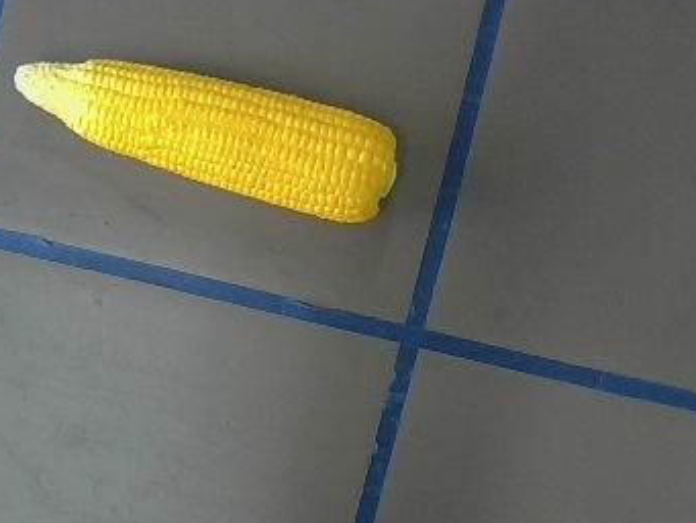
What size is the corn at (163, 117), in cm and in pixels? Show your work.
Physical span ≈ 18.4 cm
Opposite edges: (14, 76), (392, 180)
Span in the image = √((392 - 14)² + (180 - 76)²) = 392 px
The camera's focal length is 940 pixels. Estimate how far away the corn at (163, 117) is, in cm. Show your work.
Distance = focal length · physical span / span in the image = 940 · 18.4 / 392 = 44.1 cm
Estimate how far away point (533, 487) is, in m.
0.481
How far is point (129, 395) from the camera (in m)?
0.481
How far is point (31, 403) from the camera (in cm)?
48.1
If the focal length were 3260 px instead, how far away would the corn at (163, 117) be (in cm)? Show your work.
Distance = focal length · physical span / span in the image = 3260 · 18.4 / 392 = 153.0 cm
